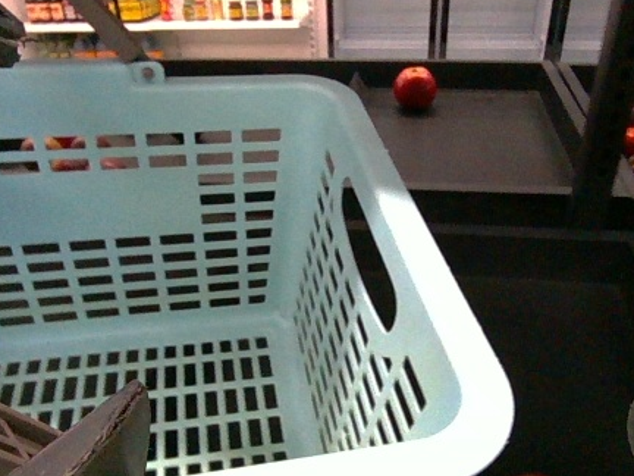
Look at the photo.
Who's farther from the camera here, the spot at pixel (2, 160) or the spot at pixel (82, 265)?
the spot at pixel (82, 265)
Estimate depth: the spot at pixel (6, 300). No need to be exact.
42 cm
Could you estimate how far the spot at pixel (310, 366) is from the camera? No need to be exact.
41 cm
Length of the straight line joining the spot at pixel (219, 444) and the spot at pixel (82, 265)? No need to be exact.
16 cm
does the camera sit more than 50 cm from the spot at pixel (212, 88)
Write 1 for yes and 0 for no.
0
Where along the depth axis is the spot at pixel (219, 444), counting from the camera? No need to be exact.
39 cm
What distance separates the spot at pixel (216, 445) from the camera? No need to be exact.
39 cm
